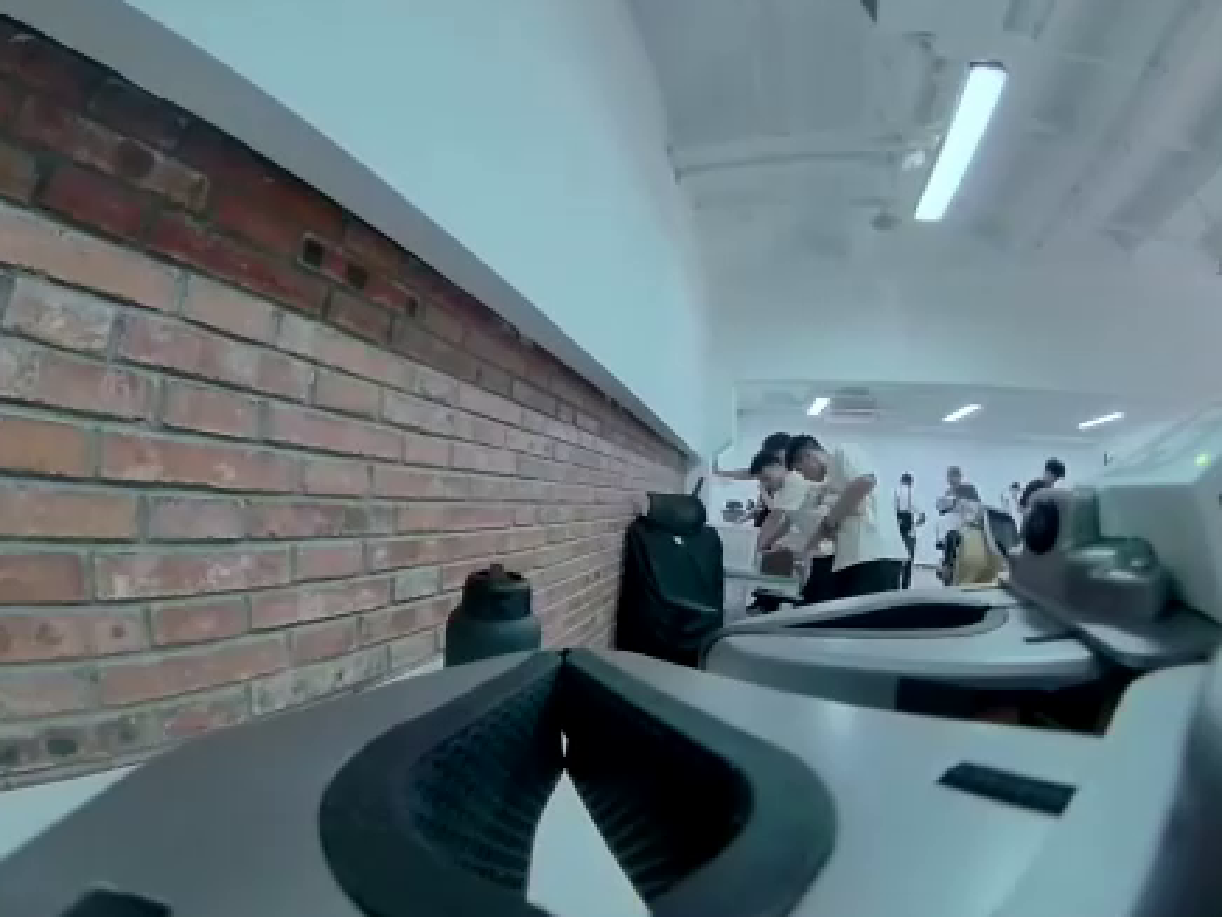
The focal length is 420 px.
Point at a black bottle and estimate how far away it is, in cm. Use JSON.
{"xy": [489, 615], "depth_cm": 53.8}
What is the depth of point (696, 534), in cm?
191.9
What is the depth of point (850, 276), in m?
3.01
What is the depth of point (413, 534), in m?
0.68
